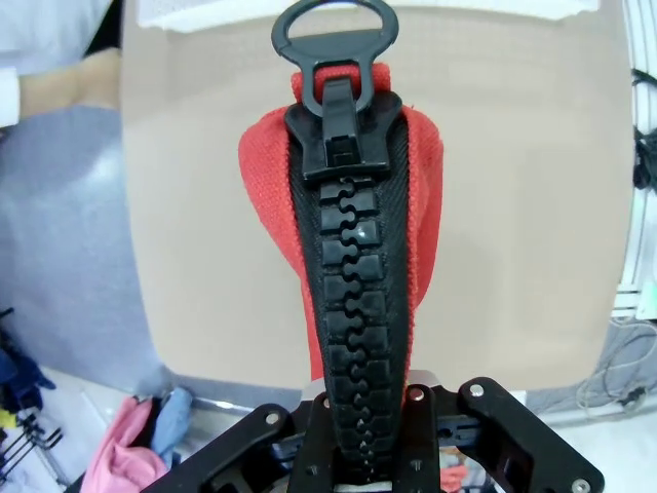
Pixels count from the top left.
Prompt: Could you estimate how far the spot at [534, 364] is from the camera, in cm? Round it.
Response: About 40 cm.

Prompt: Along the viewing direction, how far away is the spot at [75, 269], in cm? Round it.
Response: About 158 cm.

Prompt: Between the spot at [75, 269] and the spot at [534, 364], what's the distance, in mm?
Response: About 1949 mm.

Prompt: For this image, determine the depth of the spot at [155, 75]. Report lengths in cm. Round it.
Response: About 36 cm.

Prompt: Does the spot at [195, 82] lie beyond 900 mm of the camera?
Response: No.

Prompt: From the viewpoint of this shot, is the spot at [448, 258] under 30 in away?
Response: Yes.

